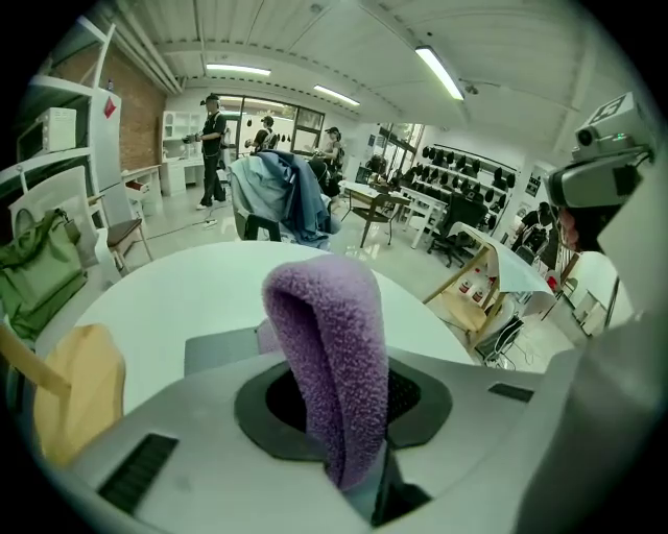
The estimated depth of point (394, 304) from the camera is 20.3 cm.
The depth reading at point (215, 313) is 13.6 cm.
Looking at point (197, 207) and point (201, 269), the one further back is point (197, 207).
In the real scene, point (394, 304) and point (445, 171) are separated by 372.8 cm, point to point.
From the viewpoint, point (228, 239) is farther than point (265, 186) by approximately 83.1 cm.
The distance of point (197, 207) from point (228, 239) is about 145.2 cm.
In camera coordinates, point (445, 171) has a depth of 254.8 cm.
